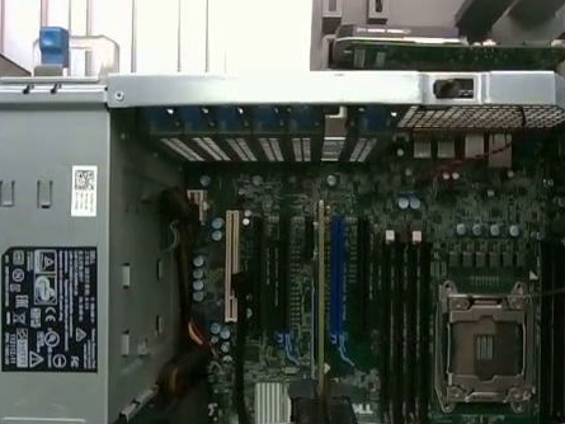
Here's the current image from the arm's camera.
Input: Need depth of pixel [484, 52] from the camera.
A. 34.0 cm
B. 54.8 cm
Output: A
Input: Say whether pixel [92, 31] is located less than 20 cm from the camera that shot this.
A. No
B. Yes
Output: A
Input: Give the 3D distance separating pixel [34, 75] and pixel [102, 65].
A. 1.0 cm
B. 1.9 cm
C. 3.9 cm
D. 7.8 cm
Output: C
